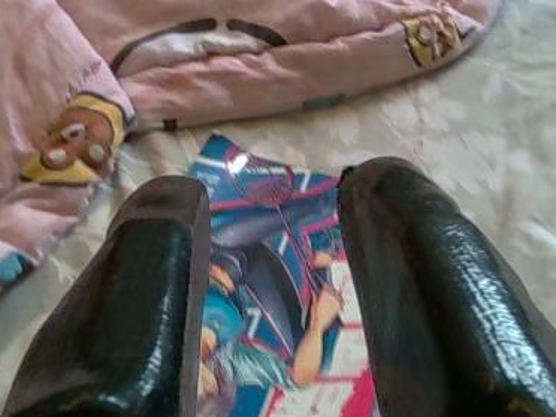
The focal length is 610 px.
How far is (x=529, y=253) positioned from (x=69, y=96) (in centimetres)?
31.3

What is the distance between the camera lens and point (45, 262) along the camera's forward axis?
34.3 centimetres

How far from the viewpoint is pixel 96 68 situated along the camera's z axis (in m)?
0.391

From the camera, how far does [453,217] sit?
0.075 meters

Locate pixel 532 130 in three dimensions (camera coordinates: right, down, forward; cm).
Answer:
(19.8, -6.1, 47.0)

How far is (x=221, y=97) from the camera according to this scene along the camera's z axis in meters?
0.424

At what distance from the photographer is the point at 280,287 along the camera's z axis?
343 millimetres

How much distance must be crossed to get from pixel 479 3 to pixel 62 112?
1.227 ft

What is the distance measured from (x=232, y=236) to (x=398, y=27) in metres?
0.224

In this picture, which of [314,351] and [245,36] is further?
[245,36]

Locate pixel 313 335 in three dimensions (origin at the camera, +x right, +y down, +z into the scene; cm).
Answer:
(1.8, 6.8, 32.6)

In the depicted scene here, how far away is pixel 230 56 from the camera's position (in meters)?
0.437

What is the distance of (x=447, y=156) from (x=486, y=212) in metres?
0.055

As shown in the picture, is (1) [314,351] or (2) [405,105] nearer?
(1) [314,351]

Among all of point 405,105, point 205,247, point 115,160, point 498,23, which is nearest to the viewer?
point 205,247

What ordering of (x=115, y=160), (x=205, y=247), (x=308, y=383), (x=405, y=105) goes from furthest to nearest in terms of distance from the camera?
(x=405, y=105), (x=115, y=160), (x=308, y=383), (x=205, y=247)

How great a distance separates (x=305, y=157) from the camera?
1.386 ft

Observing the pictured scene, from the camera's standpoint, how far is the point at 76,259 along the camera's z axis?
34.7 cm

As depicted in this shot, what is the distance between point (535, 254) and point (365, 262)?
337 millimetres

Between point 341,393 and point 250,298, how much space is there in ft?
0.231

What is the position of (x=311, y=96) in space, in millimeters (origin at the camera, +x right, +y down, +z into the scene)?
(24, -85, 449)

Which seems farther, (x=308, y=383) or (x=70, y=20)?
(x=70, y=20)

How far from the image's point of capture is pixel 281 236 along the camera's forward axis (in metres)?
0.366
